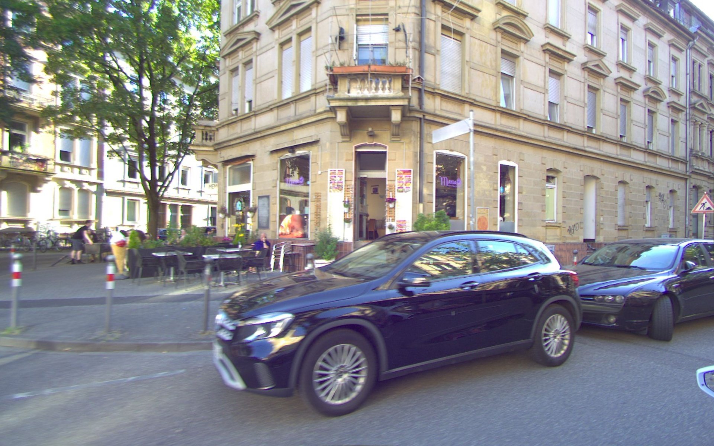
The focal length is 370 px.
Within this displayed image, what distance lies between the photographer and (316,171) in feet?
37.5

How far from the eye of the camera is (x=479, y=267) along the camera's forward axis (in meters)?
3.85

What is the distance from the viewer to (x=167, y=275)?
10400mm

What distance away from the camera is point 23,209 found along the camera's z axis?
2302 centimetres

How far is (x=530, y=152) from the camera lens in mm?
13978

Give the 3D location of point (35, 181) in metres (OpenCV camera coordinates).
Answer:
(-20.73, -2.72, 23.43)

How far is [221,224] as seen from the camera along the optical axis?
15281 millimetres

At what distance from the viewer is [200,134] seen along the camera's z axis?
16.1 m

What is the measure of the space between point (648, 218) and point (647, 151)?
3440mm

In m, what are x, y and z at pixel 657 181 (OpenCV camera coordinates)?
(16.19, -2.33, 19.90)

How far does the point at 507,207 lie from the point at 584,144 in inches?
221

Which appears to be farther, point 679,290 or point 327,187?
point 327,187

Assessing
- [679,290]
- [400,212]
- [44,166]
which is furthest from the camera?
[44,166]

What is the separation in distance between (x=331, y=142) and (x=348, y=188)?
1469 millimetres

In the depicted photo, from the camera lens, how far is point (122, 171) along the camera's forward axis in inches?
1127

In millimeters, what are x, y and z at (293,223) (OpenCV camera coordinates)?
(-2200, -73, 12181)

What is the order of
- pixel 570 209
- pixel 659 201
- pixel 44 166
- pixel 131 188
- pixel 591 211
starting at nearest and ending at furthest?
1. pixel 570 209
2. pixel 591 211
3. pixel 659 201
4. pixel 44 166
5. pixel 131 188

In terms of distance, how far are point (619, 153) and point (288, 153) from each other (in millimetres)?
15651

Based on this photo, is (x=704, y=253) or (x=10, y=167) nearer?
(x=704, y=253)

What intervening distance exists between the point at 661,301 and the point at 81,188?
32.1 metres

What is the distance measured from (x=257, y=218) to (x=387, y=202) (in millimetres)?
5322

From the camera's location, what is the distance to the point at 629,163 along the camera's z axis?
59.0ft

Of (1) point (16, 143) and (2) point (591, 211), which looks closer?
(2) point (591, 211)
